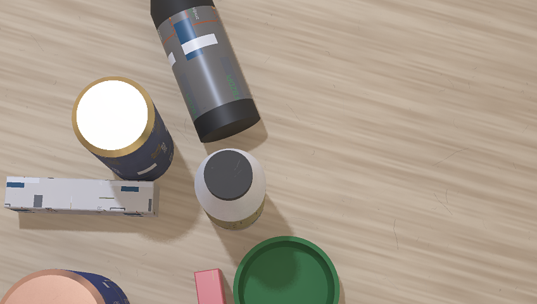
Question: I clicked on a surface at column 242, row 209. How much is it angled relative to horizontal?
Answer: 69°

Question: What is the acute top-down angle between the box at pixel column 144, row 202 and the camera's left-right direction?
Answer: 2°

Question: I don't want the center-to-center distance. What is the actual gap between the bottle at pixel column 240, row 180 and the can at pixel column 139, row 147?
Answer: 1.3in

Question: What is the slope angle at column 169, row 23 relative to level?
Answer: 35°

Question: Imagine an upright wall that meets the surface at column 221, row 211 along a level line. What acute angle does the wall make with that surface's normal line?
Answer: 69°

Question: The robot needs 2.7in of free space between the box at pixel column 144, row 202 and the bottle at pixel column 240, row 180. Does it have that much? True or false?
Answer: false

